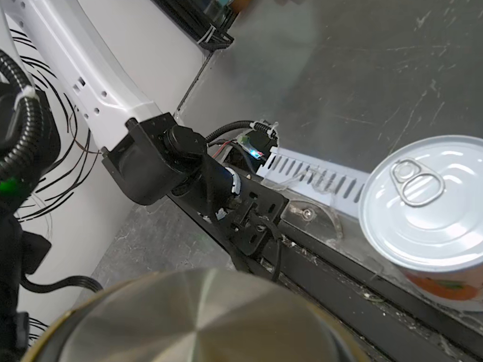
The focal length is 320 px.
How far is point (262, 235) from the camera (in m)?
0.32
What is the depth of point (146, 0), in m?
0.60
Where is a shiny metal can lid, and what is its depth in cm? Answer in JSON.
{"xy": [446, 194], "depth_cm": 16.9}
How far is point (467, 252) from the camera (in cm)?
15.1
